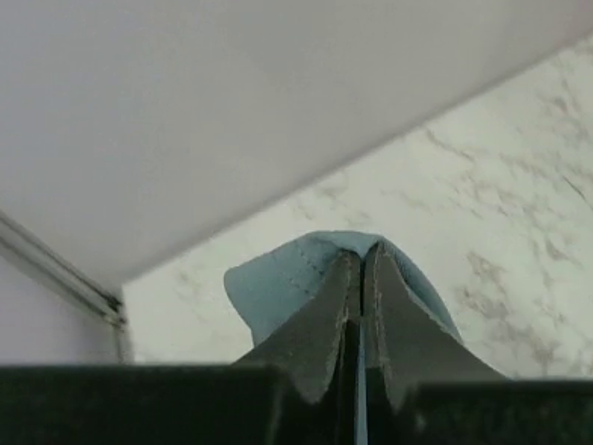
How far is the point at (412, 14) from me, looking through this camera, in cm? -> About 70.0 cm.
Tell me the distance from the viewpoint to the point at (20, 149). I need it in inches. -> Around 26.5 in.
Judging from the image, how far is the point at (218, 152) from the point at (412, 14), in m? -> Approximately 0.296 m.
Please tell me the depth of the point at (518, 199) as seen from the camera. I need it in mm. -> Roughly 712 mm from the viewpoint.
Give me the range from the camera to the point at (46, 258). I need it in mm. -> 785 mm from the camera.
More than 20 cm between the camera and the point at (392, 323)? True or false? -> false
